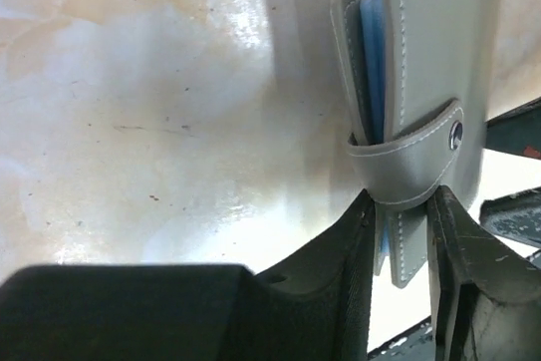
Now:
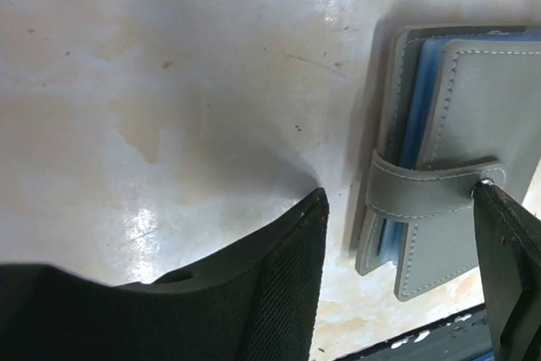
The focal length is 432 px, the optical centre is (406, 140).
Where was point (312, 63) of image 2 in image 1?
[153, 130]
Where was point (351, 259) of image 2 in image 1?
hidden
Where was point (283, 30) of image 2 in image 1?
[108, 102]
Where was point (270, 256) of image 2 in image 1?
on the gripper
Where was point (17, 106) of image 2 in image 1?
out of view
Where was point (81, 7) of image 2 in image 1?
out of view
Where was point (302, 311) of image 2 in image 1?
on the gripper
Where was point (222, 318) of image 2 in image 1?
on the gripper
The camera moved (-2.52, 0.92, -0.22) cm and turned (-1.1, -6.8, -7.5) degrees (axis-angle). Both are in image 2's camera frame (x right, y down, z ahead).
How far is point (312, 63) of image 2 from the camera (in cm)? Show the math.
In image 1: (153, 130)
Lens distortion: small
Corrected for the turn = (153, 130) rotated by (1.1, 6.8, 7.5) degrees = (221, 95)
Parallax in x = 221 - 312 = -91 px
Pixels from centre = 221 - 406 = -185 px
Depth = (focal length * move right - pixels from centre * move ahead) / parallax = (432 * (-2.52) - (-185) * (-0.22)) / (-91) = (-1088.64 - 40.7) / (-91) = -1129.34 / (-91) = 12.4 cm
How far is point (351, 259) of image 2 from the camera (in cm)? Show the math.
In image 1: hidden, so can't triangulate
Estimated depth ~ 18.1 cm
